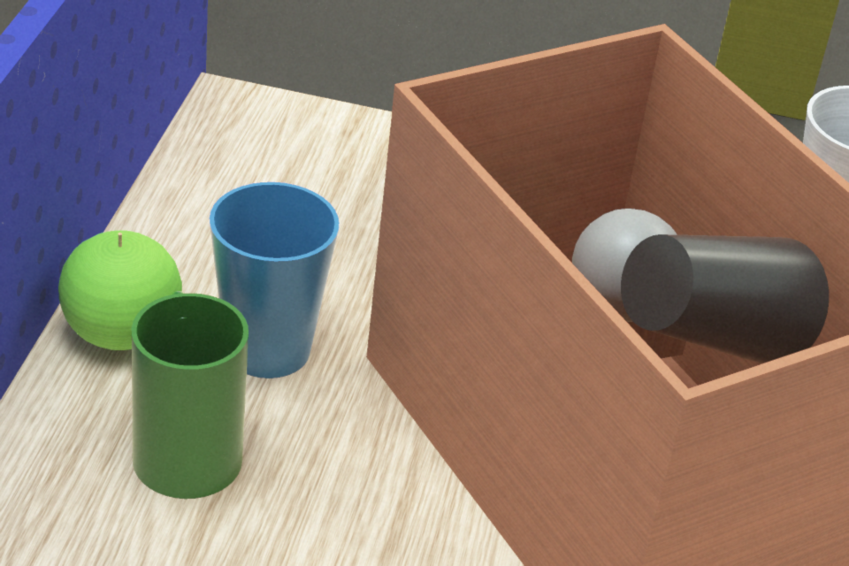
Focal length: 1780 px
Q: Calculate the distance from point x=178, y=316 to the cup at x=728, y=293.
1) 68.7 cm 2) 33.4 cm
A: 2
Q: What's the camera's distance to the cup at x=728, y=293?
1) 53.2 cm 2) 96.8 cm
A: 2
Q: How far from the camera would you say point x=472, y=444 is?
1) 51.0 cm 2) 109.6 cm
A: 2
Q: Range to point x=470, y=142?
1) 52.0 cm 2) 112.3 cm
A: 2
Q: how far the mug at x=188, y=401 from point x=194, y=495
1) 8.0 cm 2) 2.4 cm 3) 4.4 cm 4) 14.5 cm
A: 1
